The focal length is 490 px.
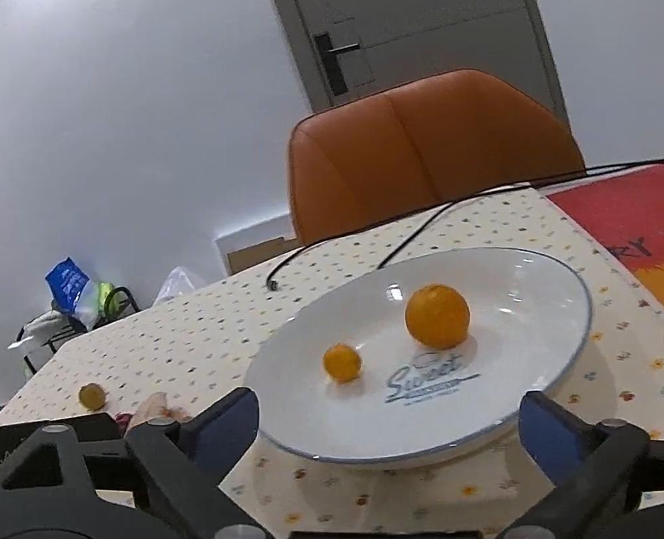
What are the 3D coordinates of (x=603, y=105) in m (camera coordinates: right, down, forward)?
(0.828, -0.517, 1.299)

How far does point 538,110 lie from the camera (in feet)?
2.361

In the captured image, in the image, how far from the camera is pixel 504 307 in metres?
0.311

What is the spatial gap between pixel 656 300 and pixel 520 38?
5.284 feet

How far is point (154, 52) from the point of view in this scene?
167.0 cm

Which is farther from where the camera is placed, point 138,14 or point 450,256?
point 138,14

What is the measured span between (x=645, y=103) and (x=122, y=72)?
1794mm

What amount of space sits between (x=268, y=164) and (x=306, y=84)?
327mm

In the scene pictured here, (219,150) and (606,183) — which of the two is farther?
(219,150)

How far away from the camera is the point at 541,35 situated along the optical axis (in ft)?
5.021

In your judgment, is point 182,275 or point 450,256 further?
point 182,275

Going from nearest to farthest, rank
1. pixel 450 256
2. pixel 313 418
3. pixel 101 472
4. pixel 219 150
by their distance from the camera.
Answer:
pixel 101 472 < pixel 313 418 < pixel 450 256 < pixel 219 150

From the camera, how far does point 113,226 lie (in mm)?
1927

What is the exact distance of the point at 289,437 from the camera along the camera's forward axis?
0.809 feet

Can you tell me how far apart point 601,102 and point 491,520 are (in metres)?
1.495

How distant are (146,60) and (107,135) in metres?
0.339

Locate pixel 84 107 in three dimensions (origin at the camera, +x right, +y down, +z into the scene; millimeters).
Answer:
(-1024, -655, 1759)

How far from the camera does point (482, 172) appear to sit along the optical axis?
2.473 ft

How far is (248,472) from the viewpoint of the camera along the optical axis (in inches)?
10.66

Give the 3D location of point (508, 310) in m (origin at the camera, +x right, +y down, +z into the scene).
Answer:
(0.115, 0.026, 0.308)

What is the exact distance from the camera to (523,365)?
262 mm

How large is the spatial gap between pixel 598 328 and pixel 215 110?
1.709m

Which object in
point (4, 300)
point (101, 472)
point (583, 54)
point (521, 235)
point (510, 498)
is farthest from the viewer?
point (4, 300)
